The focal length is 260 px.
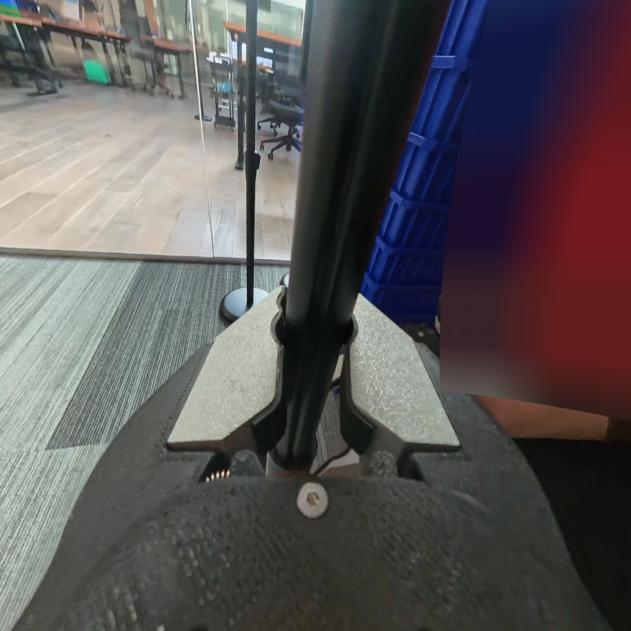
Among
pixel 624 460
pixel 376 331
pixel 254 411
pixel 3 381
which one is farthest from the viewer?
pixel 3 381

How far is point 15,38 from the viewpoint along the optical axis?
3526 millimetres

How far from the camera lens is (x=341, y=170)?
58 mm

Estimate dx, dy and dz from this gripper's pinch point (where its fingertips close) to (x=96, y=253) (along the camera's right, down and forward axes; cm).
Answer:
(-101.8, -27.1, 107.7)

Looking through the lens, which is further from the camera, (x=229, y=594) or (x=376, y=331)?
(x=376, y=331)

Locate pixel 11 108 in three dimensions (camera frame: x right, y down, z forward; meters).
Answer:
(-3.102, -2.112, 2.703)

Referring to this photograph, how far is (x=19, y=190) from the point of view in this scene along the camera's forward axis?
1547mm

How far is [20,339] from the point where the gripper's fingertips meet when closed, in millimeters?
1203

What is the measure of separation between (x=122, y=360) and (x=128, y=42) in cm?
598.3

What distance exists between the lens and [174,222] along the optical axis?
158.2 cm

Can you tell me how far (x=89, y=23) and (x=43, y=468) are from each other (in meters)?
6.450

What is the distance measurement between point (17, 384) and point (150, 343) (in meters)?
0.340

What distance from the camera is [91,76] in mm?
4328

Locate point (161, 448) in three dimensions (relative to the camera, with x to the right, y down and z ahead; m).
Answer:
(-0.036, 0.031, 0.062)

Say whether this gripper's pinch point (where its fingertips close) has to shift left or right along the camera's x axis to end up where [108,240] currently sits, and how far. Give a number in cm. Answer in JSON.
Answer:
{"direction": "left", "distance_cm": 104.2}

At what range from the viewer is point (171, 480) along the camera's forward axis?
5.6cm

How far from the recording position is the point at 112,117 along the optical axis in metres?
3.102

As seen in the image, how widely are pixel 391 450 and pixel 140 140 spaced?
11.874 feet

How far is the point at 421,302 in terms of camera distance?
67.5 centimetres

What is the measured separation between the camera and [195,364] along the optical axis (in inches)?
3.35

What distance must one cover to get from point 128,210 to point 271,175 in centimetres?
140.5

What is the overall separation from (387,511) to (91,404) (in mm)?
988

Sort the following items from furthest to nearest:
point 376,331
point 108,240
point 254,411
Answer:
point 108,240, point 376,331, point 254,411

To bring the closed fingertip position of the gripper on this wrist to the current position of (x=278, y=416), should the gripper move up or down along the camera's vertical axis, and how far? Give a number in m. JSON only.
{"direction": "down", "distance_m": 0.043}

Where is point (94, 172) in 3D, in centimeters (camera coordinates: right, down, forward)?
(-160.1, -103.5, 191.5)

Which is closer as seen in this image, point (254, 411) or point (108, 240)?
point (254, 411)
